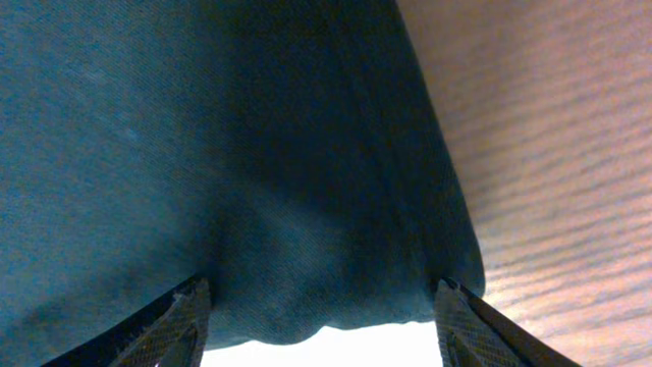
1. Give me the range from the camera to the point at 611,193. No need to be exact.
10 cm
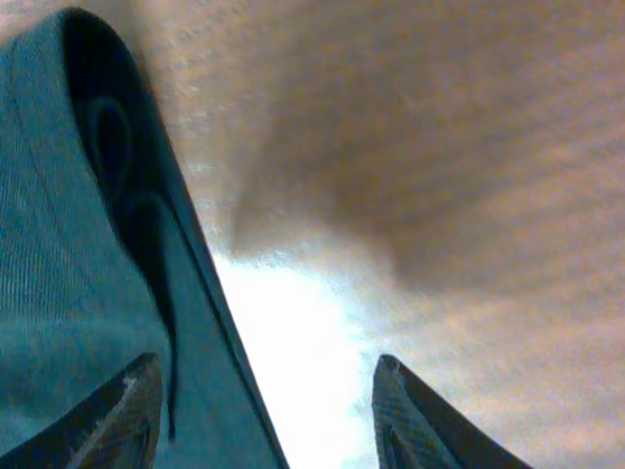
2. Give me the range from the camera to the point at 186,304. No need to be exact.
13 cm
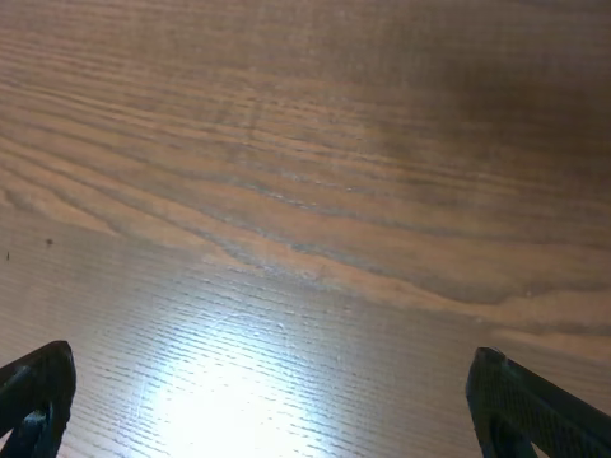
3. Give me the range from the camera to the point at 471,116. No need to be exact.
25 cm
